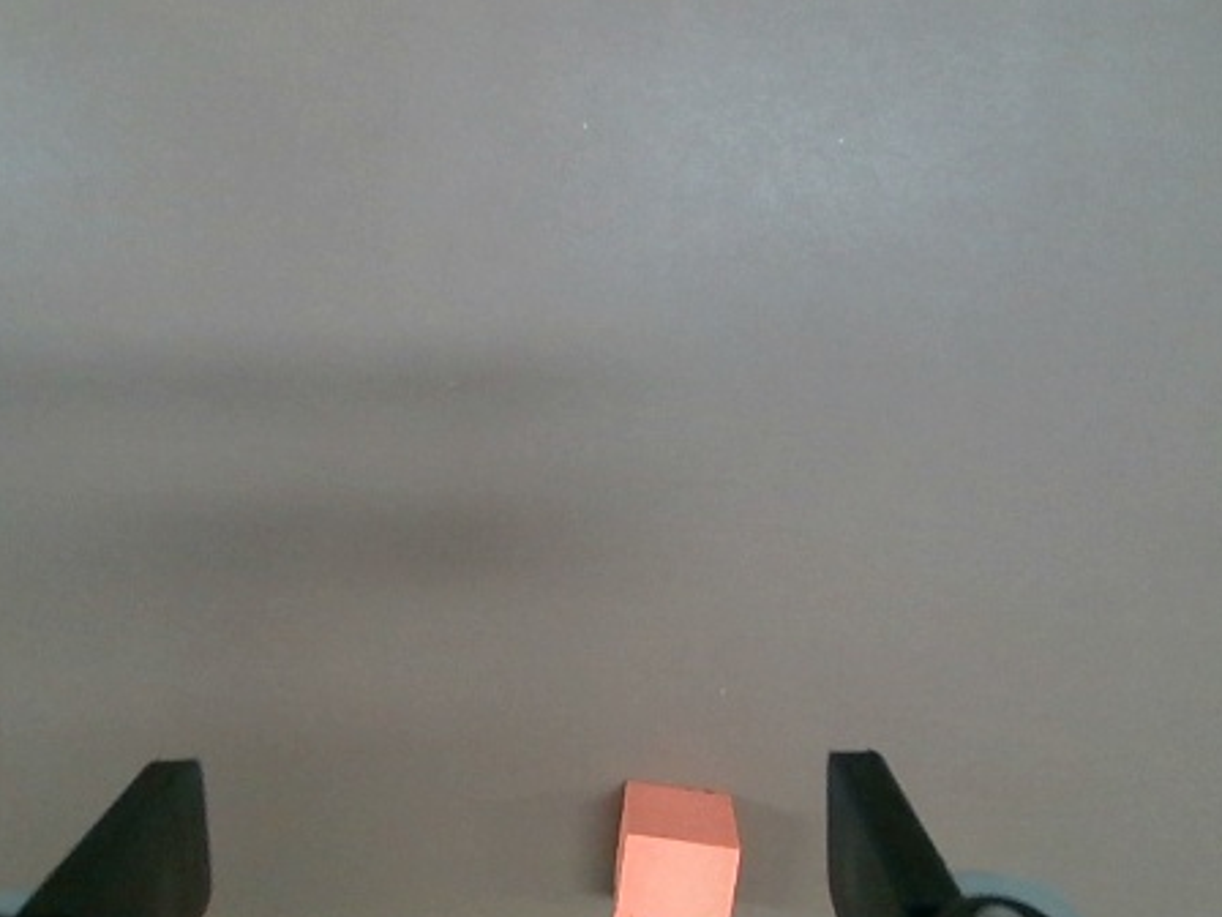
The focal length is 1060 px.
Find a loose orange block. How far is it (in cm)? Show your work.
Pixel: (677, 861)
Edges: (617, 858), (739, 871)
Apparent span = √((739 − 617)² + (871 − 858)²) = 123 px
Actual span ≈ 6.6 cm
Distance = focal length × actual span ÷ apparent span = 1060 × 6.6 ÷ 123 = 56.9 cm
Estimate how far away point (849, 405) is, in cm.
58.1
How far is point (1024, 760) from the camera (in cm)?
60.9
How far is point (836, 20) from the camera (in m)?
0.552
